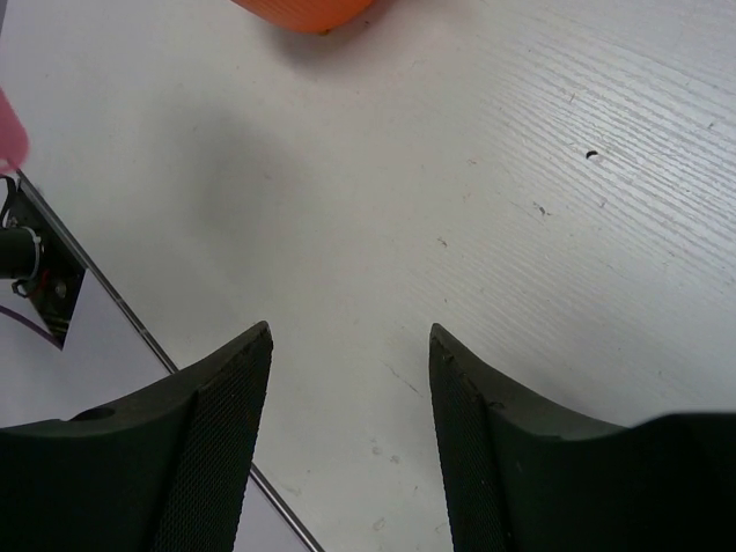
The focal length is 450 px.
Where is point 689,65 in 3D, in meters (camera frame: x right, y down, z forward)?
(0.155, -0.102, 0.218)

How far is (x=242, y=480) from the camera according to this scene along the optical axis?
11.7cm

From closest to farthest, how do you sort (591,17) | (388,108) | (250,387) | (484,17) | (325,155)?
(250,387)
(591,17)
(484,17)
(388,108)
(325,155)

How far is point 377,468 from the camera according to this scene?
0.32 metres

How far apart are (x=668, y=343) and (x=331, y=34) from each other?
29.4 centimetres

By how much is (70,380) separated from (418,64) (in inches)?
21.15

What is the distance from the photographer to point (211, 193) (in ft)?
1.32

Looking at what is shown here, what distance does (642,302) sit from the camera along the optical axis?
0.23 metres

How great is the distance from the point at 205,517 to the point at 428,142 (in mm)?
253

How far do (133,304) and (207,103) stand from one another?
221 mm

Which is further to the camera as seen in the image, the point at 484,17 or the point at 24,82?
the point at 24,82

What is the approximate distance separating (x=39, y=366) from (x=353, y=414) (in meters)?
0.49

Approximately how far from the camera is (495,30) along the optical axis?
267 mm

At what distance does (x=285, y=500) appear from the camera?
36.4 cm

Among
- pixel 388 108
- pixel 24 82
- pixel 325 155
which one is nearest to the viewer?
pixel 388 108

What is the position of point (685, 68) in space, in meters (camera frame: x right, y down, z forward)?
(0.154, -0.101, 0.219)

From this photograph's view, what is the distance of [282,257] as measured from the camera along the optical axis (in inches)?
14.12

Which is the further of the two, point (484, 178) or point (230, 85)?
point (230, 85)

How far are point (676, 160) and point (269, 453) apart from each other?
0.34m

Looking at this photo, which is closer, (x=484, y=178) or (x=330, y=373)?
(x=484, y=178)

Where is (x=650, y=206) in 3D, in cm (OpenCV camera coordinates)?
(14.3, -3.5, 22.7)

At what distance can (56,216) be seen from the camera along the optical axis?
1.844 feet

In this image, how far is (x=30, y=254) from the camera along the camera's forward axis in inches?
21.14
